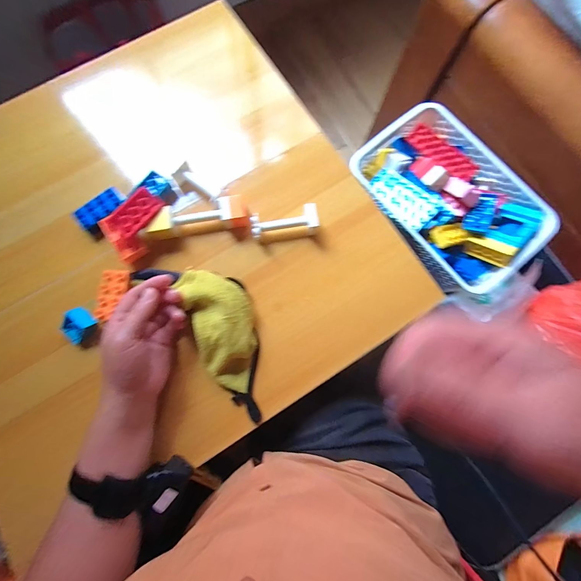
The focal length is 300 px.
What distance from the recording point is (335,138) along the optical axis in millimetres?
994

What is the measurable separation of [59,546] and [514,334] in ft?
1.319

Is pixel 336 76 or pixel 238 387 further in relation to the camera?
pixel 336 76

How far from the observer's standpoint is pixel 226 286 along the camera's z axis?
350 mm

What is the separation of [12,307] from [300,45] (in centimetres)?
112.9

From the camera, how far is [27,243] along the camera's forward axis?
0.393m

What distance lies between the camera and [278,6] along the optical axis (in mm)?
904

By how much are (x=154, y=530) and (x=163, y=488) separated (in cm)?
6.6

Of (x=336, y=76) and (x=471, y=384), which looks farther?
(x=336, y=76)

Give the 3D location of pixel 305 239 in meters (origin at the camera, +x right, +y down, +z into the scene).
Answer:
(0.020, -0.070, 0.407)

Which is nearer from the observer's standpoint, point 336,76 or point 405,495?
point 405,495

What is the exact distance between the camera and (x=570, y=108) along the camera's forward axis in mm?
474

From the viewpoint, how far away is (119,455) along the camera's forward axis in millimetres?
300

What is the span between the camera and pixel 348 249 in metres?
0.404

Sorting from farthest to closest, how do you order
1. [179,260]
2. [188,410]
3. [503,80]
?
[503,80]
[179,260]
[188,410]

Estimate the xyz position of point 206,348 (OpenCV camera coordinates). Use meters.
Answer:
(-0.098, 0.068, 0.346)

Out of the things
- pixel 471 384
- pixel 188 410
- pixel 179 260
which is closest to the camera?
pixel 471 384

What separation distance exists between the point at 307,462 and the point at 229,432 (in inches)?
3.93

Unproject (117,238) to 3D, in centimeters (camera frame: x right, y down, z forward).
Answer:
(-22.8, -6.8, 38.1)

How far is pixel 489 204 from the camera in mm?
491

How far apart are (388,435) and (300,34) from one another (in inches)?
47.16

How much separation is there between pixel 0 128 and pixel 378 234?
562mm

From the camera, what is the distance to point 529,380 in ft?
0.441
